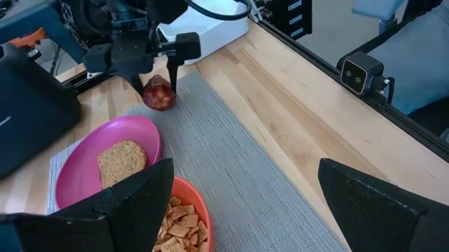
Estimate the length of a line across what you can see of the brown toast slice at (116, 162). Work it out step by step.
Real size ≈ 8.1 cm
Edge pixels: (99, 171), (142, 149)
Size in the image = sqrt((142 - 99)^2 + (171 - 149)^2) = 48 px
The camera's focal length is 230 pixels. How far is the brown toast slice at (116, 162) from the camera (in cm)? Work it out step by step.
Distance = focal length * real size / size in the image = 230 * 8.1 / 48 = 38.8 cm
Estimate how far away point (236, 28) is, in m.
0.520
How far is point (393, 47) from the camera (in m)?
0.607
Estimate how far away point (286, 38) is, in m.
0.480
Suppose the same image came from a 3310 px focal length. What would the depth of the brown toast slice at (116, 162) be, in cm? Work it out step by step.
Distance = focal length * real size / size in the image = 3310 * 8.1 / 48 = 558.6 cm
